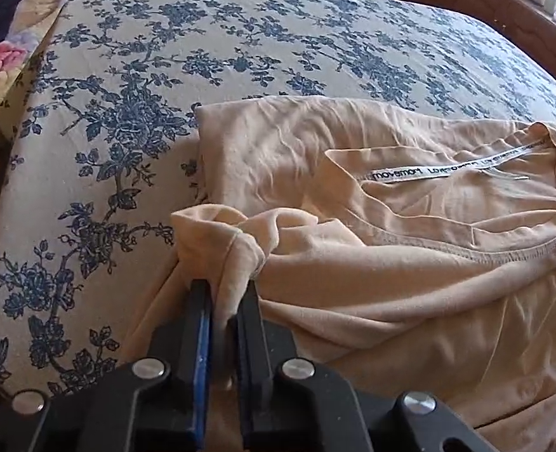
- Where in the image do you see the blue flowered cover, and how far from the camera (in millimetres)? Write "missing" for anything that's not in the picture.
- (229, 50), 307 mm
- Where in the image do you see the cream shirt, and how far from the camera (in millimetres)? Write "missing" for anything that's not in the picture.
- (419, 254), 167 mm
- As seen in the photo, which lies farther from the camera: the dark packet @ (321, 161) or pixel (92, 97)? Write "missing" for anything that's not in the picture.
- missing
